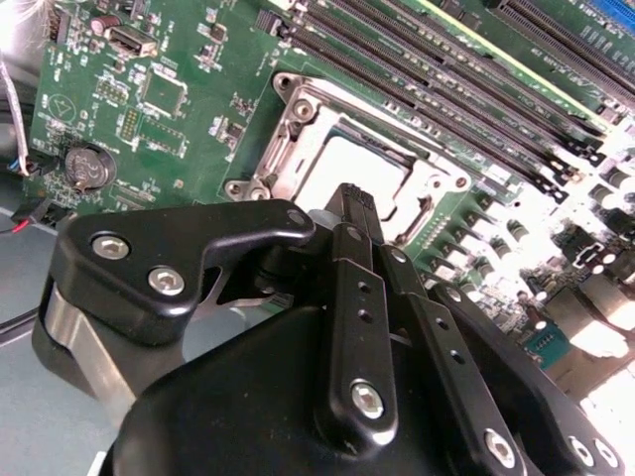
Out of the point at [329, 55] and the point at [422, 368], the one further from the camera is the point at [329, 55].
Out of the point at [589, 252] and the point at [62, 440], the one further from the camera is the point at [589, 252].
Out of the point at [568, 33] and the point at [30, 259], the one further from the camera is the point at [30, 259].
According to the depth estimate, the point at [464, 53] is 15.6 centimetres from the camera.
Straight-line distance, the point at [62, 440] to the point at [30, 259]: 9.2 centimetres.
